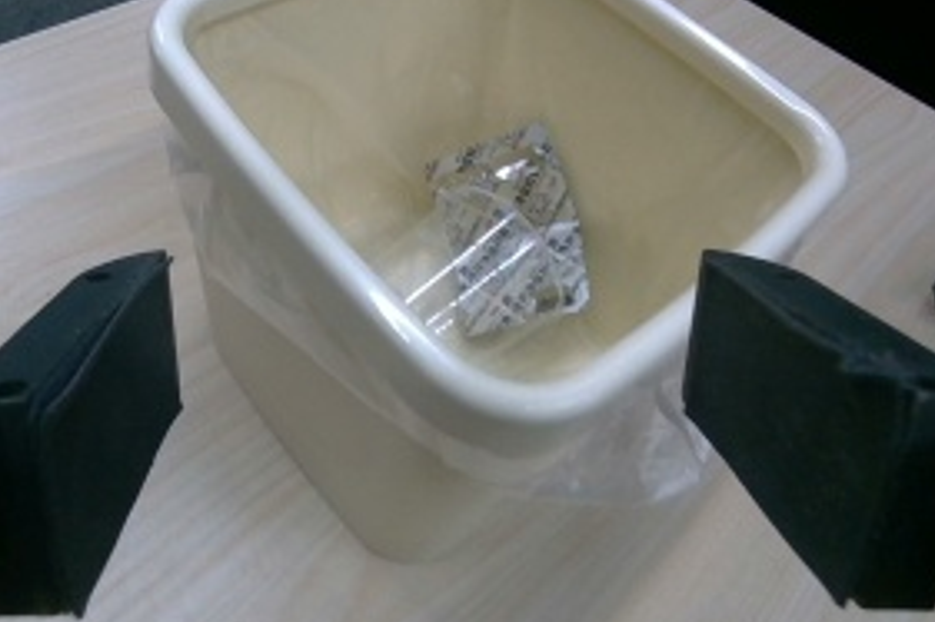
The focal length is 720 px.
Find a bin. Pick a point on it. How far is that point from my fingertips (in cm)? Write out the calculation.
Where the fingertips would meet: pixel (440, 294), depth ≈ 11.4 cm
Bin: pixel (430, 31), depth ≈ 27.7 cm
Ahead = object depth - fingertip depth = 27.7 - 11.4 = 16.3 cm
Right of the fingertips ≈ 1.0 cm
Down from the fingertips ≈ -9.0 cm
Total distance = sqrt(ahead^2 + right^2 + down^2) = sqrt(16.3^2 + 1.0^2 + (-9.0)^2) = 18.6 cm
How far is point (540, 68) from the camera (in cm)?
28.4
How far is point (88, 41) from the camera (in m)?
0.41
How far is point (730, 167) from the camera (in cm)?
23.5
